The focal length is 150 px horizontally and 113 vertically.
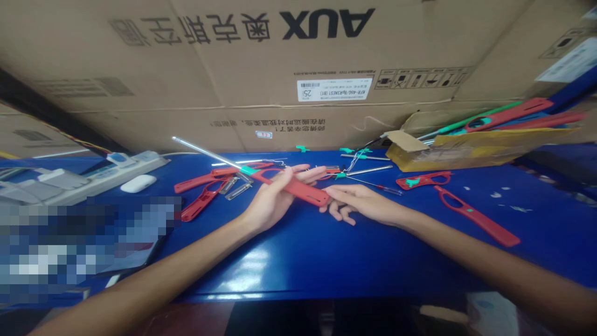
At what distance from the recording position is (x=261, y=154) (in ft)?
1.475

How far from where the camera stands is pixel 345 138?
42.3 cm

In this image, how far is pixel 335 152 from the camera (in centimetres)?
45.9

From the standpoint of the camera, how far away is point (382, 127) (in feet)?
1.293

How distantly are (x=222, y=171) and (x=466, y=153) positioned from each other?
1.849ft

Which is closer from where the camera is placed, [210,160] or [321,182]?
[321,182]

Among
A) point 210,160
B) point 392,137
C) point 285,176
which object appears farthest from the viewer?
point 210,160

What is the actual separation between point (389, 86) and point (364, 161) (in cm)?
22.1

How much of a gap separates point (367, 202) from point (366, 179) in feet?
0.446

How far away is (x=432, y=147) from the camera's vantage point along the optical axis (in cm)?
31.0

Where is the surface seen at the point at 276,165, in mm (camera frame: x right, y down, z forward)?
(-74, -9, 409)

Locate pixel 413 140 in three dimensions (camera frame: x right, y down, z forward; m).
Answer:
(0.242, -0.079, 0.330)

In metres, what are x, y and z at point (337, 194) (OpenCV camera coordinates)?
(0.056, 0.059, 0.247)

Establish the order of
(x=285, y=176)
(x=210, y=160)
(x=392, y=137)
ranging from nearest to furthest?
1. (x=285, y=176)
2. (x=392, y=137)
3. (x=210, y=160)

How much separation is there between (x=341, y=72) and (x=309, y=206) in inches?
12.89

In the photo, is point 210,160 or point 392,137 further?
point 210,160

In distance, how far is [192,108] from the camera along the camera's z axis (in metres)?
0.339

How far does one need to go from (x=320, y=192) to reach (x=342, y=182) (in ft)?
0.391

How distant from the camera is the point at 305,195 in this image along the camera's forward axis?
24.5 cm

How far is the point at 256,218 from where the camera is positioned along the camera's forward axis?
211 millimetres

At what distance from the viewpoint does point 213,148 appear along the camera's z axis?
1.467 ft

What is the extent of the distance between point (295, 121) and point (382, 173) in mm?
276

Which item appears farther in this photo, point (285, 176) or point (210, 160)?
point (210, 160)
